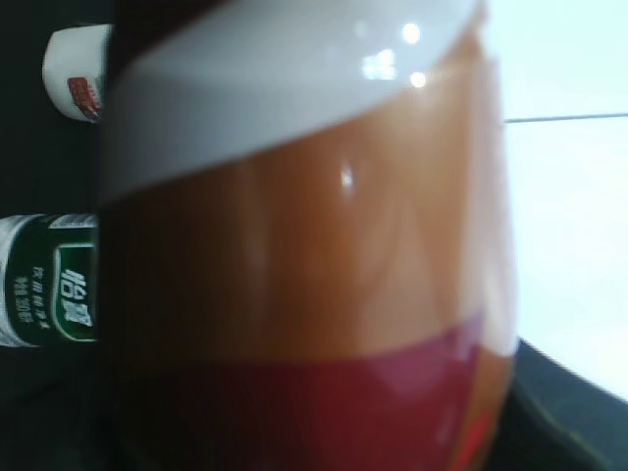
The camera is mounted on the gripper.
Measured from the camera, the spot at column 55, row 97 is 0.212 meters away.
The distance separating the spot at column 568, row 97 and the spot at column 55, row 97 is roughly 0.312 meters.
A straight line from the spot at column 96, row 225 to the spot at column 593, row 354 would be 0.319 meters long.
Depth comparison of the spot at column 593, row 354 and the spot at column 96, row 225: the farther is the spot at column 593, row 354.
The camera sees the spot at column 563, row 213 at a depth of 0.331 meters.
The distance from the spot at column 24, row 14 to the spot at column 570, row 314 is 0.356 meters.
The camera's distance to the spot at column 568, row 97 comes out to 0.333 meters.
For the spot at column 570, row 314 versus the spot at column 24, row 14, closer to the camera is the spot at column 24, row 14.
